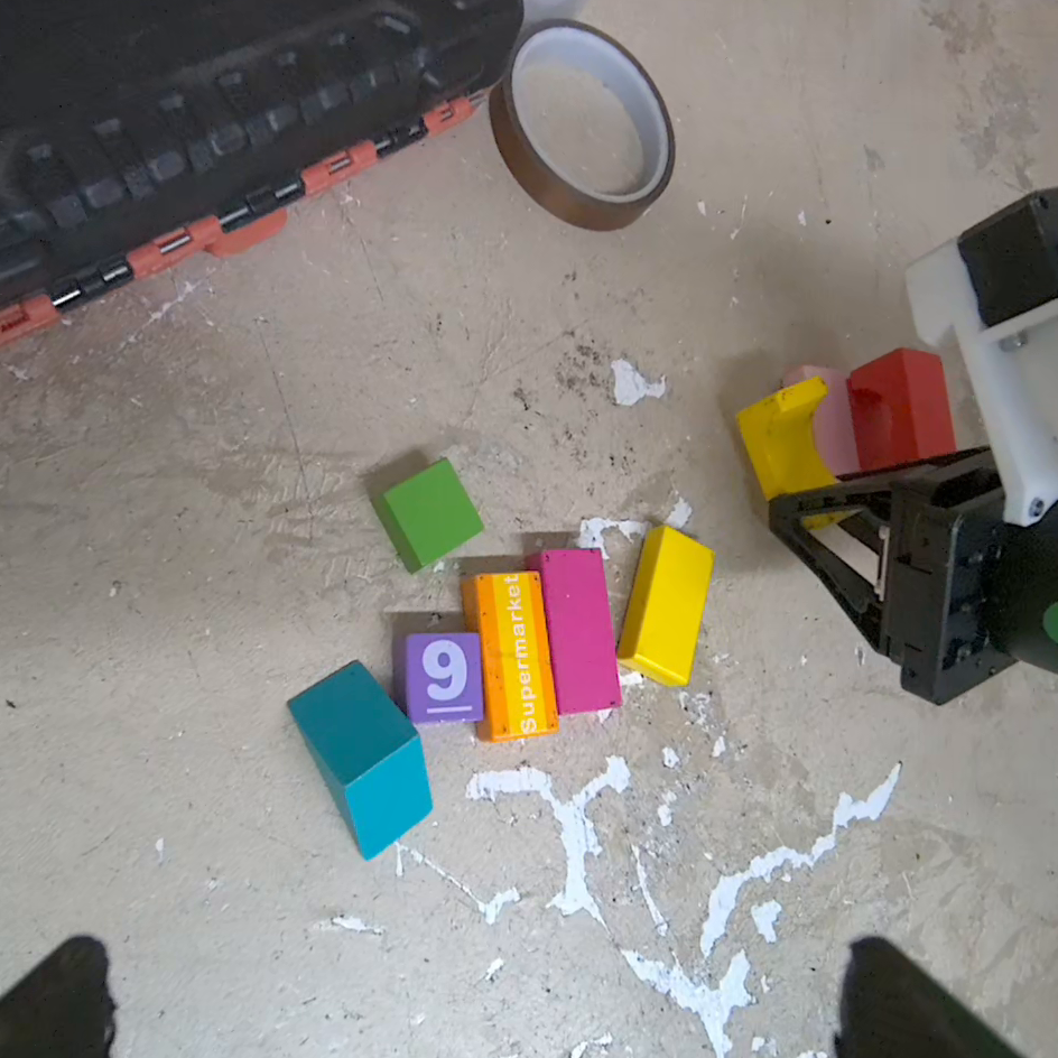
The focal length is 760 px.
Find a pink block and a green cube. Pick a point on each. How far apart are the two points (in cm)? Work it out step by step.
Pink block: at (574, 577), depth ≈ 30.0 cm
Green cube: at (432, 521), depth ≈ 28.0 cm
Difference in the image plane ≈ 5.8 cm
Depth difference = 30.0 - 28.0 = 2.0 cm
Total distance = √(difference in the image plane² + depth difference²) = √(5.8² + 2.0²) = 6.1 cm
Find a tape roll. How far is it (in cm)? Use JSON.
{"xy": [574, 45], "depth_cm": 36.1}
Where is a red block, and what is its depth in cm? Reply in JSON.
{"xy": [896, 390], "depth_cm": 36.3}
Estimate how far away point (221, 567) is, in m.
0.261
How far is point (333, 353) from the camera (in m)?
0.293
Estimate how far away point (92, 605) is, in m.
0.243
